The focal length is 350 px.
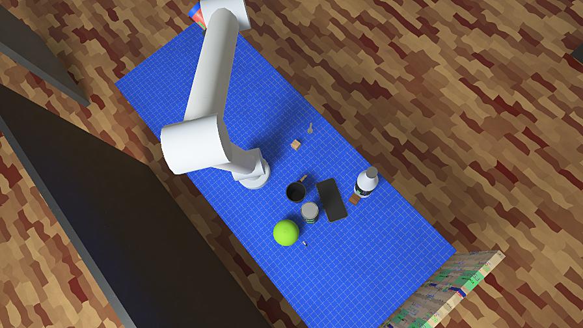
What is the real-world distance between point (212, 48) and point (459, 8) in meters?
1.95

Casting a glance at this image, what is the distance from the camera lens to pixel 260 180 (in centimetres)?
117.1

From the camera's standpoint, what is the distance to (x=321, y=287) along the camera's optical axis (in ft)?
3.59

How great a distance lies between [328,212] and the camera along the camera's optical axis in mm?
1149

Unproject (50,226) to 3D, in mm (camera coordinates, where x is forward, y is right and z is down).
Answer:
(1945, -1341, 346)

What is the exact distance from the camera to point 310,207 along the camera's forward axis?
40.66 inches

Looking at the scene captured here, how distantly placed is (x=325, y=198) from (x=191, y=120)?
666 mm

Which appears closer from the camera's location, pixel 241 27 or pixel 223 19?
pixel 223 19

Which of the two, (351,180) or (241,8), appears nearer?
(241,8)

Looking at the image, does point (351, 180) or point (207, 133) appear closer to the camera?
point (207, 133)

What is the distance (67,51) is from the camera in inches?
88.96

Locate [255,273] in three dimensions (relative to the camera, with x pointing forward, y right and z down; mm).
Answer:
(1778, -184, 554)

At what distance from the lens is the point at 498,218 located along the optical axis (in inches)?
68.68

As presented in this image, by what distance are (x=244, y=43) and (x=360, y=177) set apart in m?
0.72

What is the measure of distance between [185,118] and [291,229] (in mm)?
584

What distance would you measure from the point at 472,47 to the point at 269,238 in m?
1.68

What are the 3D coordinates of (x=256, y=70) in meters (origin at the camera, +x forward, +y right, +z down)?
(1.327, -0.135, -0.355)

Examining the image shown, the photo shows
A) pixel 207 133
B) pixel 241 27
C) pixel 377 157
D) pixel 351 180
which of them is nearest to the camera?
pixel 207 133

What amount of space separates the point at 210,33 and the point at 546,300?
6.113 ft

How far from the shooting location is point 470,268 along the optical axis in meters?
0.91

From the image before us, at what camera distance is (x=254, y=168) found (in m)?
1.05

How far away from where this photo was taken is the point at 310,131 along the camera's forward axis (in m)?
1.24

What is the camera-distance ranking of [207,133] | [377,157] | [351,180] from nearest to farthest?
[207,133] → [351,180] → [377,157]
